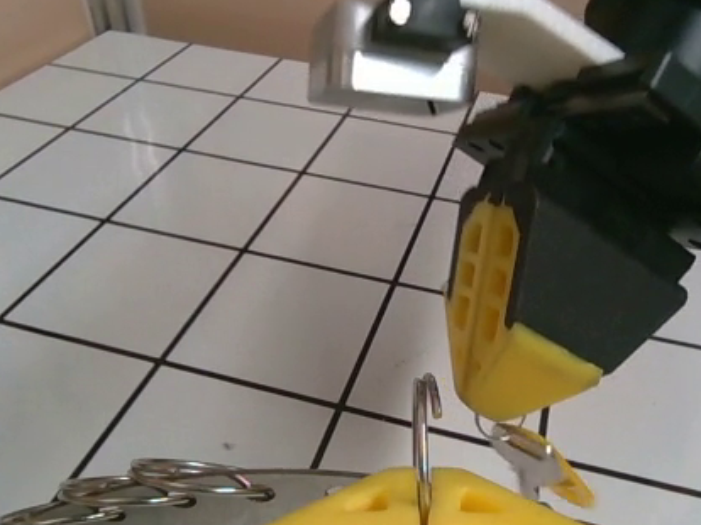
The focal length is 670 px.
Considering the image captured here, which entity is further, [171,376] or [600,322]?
[171,376]

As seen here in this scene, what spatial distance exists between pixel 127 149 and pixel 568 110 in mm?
427

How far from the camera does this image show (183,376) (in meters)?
0.35

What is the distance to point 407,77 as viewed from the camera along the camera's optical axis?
0.17 m

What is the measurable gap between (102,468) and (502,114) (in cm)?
23.6

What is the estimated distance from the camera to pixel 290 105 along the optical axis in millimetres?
598

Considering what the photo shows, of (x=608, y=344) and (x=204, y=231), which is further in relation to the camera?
(x=204, y=231)

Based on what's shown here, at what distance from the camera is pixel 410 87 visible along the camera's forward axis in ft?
0.56

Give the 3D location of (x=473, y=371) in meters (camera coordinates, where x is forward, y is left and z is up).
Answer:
(0.198, -0.037, -0.033)

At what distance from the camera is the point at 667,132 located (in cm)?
16.2

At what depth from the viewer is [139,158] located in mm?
524

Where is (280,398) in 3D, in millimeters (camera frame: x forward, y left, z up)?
(343, 35, -69)

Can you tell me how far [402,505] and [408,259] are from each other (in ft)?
1.15

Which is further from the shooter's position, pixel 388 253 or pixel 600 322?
pixel 388 253

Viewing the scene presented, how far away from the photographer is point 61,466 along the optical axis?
31.4 cm

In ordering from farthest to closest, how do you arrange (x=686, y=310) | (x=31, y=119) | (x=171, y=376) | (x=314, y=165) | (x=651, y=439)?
1. (x=31, y=119)
2. (x=314, y=165)
3. (x=686, y=310)
4. (x=171, y=376)
5. (x=651, y=439)

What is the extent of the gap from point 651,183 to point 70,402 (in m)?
0.29

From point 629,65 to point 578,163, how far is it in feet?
0.10

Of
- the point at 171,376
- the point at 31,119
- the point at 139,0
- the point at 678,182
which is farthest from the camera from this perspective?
the point at 139,0

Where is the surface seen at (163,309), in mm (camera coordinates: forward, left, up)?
(394, 106, -27)

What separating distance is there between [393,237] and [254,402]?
6.14 inches

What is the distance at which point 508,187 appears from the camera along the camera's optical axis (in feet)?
0.62

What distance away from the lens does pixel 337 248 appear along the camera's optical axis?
1.437 ft
